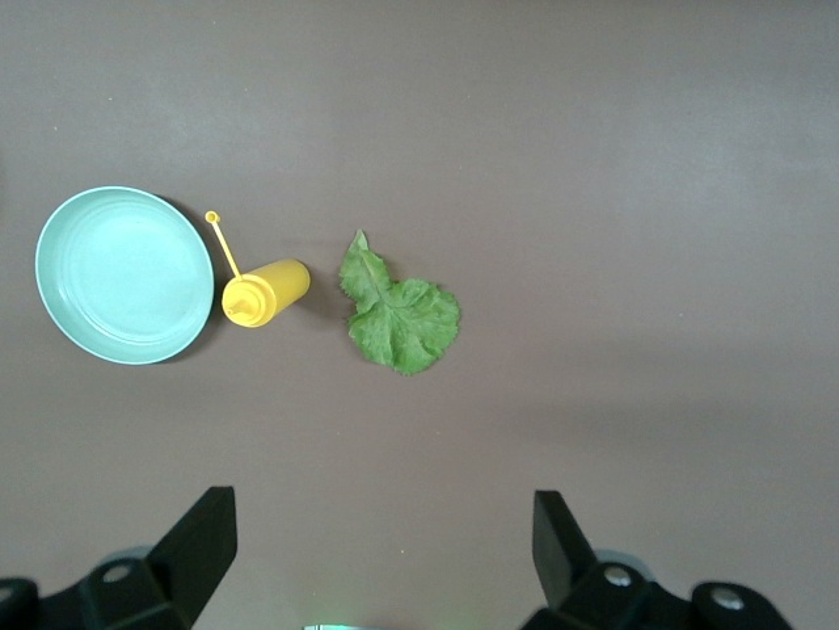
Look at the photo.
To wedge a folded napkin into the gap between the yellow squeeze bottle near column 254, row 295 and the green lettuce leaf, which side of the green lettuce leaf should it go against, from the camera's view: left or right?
Left.
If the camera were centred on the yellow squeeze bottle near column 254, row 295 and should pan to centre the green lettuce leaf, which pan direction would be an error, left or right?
Left.
